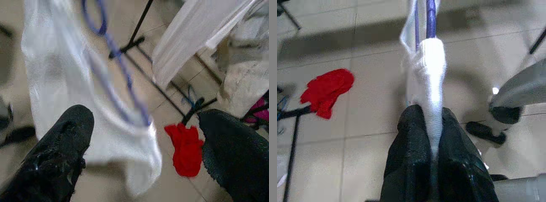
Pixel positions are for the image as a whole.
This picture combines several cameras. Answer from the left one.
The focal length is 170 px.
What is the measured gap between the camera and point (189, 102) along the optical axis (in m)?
1.250

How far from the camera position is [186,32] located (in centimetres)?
90.9

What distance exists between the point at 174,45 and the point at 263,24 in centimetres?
42.0

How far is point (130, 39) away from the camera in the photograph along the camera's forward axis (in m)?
1.225

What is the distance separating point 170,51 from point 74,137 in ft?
3.443

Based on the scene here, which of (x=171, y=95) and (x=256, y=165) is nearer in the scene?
(x=256, y=165)

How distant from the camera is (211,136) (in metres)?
0.084

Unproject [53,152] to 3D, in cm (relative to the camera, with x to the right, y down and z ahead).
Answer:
(-2.9, 1.9, 6.2)

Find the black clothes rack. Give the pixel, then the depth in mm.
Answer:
(131, 43), 1278 mm

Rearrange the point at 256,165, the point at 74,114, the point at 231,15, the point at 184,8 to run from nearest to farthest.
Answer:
the point at 256,165
the point at 74,114
the point at 231,15
the point at 184,8

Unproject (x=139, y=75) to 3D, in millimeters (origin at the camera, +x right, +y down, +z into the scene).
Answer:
(41, -168, 1195)

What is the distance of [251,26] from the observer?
0.774 m

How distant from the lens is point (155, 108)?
1115 millimetres

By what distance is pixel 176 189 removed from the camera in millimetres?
931

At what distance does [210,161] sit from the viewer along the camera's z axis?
0.082 meters

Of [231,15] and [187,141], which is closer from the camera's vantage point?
[231,15]

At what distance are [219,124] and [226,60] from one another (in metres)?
0.885

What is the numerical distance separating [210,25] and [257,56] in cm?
23.9
